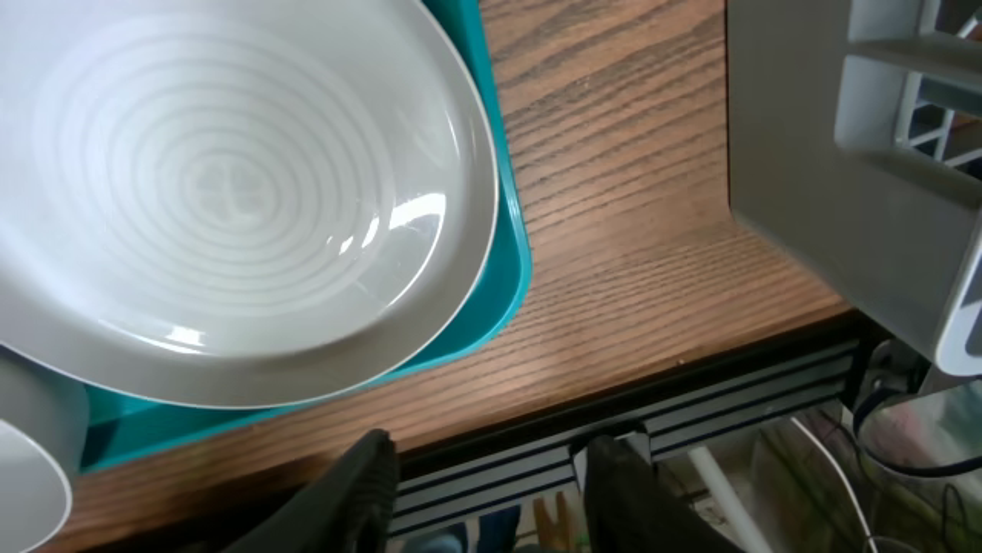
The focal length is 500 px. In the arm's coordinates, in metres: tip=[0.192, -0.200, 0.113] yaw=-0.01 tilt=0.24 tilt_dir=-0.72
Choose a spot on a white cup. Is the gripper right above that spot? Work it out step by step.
White cup: at (42, 398)
Spot straight below the gripper: (434, 191)
Gap right in the picture ≈ -0.147 m
Gap up in the picture ≈ -0.057 m
Picture right, in the arm's axes = (cos(yaw), sin(yaw)) = (cos(-0.01), sin(-0.01)) = (1.000, -0.010)
Picture up, in the arm's axes = (-sin(yaw), cos(yaw)) = (0.010, 1.000)
Move = gap right · picture right + gap up · picture up = -0.147 · (1.000, -0.010) + (-0.057) · (0.010, 1.000) = (-0.148, -0.056) m
Goal = tip + move = (0.192, -0.200) + (-0.148, -0.056) = (0.044, -0.256) m
Length of the move = √((-0.148)² + (-0.056)²) = 0.158 m
Lined up (within 0.02 m)? 0.158 ≥ 0.02, so no
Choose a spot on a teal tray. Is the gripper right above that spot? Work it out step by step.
Teal tray: at (138, 427)
Spot straight below the gripper: (434, 191)
Gap right in the picture ≈ -0.142 m
Gap up in the picture ≈ -0.105 m
Picture right, in the arm's axes = (cos(yaw), sin(yaw)) = (cos(-0.01), sin(-0.01)) = (1.000, -0.010)
Picture up, in the arm's axes = (-sin(yaw), cos(yaw)) = (0.010, 1.000)
Move = gap right · picture right + gap up · picture up = -0.142 · (1.000, -0.010) + (-0.105) · (0.010, 1.000) = (-0.143, -0.104) m
Goal = tip + move = (0.192, -0.200) + (-0.143, -0.104) = (0.049, -0.304) m
Length of the move = √((-0.143)² + (-0.104)²) = 0.177 m
Lined up (within 0.02 m)? 0.177 ≥ 0.02, so no
